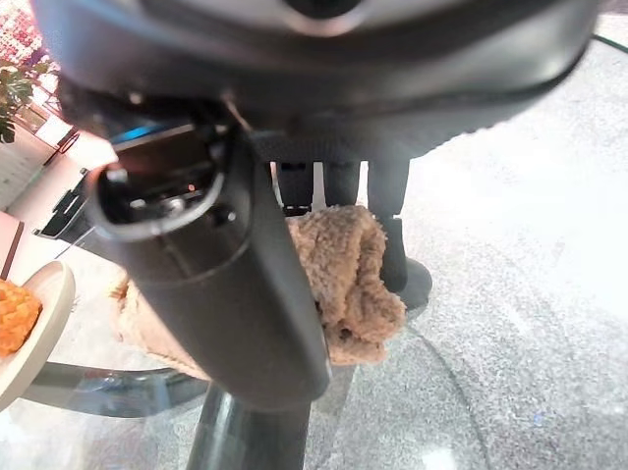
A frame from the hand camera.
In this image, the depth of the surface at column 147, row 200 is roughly 6 cm.
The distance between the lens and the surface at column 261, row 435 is 16 cm.
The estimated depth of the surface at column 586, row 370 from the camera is 39 cm.
